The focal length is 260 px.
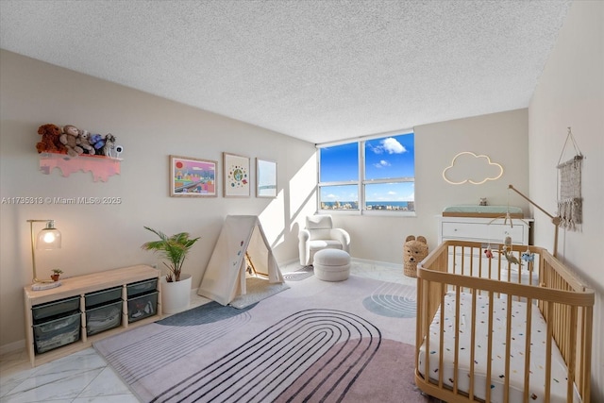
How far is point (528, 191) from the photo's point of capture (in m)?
3.45

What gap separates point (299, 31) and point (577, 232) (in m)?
2.19

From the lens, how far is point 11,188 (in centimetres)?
214

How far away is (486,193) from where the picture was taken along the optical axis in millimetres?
3814

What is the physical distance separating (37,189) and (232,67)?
78.7 inches

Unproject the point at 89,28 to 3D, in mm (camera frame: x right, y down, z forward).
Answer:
(-1509, -1224, 1857)

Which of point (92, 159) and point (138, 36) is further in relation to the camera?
point (92, 159)

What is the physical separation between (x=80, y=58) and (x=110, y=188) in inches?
46.2

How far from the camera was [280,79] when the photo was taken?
263 centimetres

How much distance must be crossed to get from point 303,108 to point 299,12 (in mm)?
1731

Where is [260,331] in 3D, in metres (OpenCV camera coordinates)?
(-0.38, 1.20, 2.41)

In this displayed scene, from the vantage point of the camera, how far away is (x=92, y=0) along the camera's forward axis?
1.59 m

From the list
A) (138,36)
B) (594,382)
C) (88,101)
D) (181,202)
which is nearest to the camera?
(594,382)

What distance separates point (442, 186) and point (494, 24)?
2.69m

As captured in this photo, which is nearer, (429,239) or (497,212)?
(497,212)

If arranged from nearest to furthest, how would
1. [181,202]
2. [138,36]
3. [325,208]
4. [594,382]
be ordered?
[594,382] → [138,36] → [181,202] → [325,208]

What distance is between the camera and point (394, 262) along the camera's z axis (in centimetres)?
461

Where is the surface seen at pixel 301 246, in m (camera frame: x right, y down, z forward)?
(-0.01, 0.79, 4.56)

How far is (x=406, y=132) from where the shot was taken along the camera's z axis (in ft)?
14.8

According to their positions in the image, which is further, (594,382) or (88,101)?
(88,101)

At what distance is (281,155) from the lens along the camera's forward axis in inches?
186

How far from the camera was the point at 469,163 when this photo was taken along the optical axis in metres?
3.93

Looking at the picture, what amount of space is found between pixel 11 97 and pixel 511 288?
12.1 feet
